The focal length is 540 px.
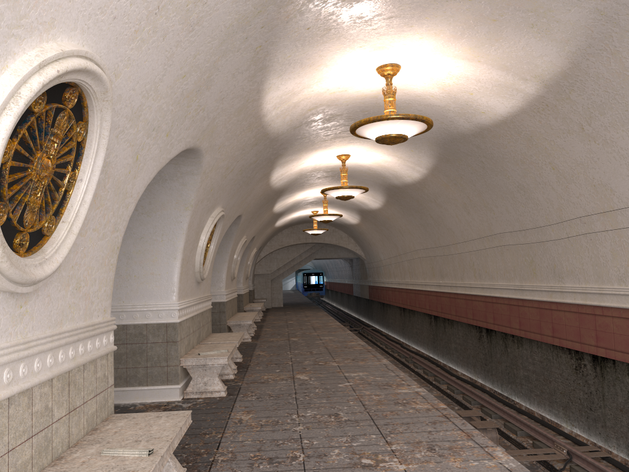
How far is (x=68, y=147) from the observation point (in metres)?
2.90

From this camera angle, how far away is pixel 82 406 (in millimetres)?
3571

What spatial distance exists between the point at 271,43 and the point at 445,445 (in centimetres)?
384

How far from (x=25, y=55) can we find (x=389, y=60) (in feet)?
15.9

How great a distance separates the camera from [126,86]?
3326 mm

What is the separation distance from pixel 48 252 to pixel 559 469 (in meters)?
6.69

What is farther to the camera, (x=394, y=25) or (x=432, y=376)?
(x=432, y=376)

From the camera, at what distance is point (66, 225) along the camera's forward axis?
3053 millimetres

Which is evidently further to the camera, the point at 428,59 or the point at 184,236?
the point at 184,236

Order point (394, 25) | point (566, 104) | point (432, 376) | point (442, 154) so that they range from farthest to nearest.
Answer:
1. point (432, 376)
2. point (442, 154)
3. point (566, 104)
4. point (394, 25)

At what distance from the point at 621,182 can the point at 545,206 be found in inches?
73.5

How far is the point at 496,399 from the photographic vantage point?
34.5 ft

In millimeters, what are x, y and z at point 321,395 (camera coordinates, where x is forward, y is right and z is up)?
(6853, 89, -2005)

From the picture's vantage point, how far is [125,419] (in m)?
3.97

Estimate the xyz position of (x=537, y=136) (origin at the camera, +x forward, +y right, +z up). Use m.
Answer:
(7.13, 2.92, 1.30)

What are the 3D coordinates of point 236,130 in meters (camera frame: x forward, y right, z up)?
(6.40, -0.91, 1.24)

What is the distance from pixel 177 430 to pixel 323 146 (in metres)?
7.44

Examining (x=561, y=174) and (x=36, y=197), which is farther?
(x=561, y=174)

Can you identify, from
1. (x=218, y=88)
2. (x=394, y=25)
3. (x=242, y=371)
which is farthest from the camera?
(x=242, y=371)

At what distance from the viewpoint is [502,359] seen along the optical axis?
10.9 meters

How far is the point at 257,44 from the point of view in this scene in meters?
4.69

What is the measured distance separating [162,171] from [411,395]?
4.00 m

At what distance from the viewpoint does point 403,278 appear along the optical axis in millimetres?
18944
